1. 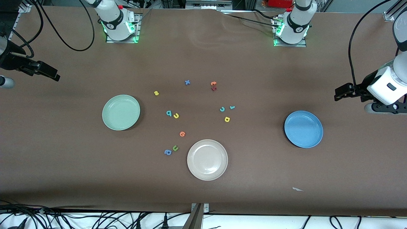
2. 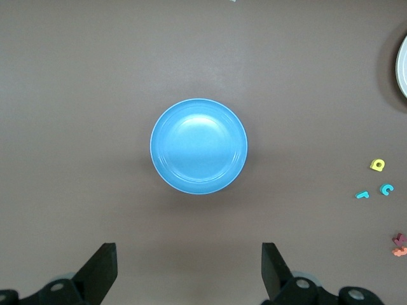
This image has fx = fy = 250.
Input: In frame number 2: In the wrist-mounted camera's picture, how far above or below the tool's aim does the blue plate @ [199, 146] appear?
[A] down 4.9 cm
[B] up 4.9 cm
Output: B
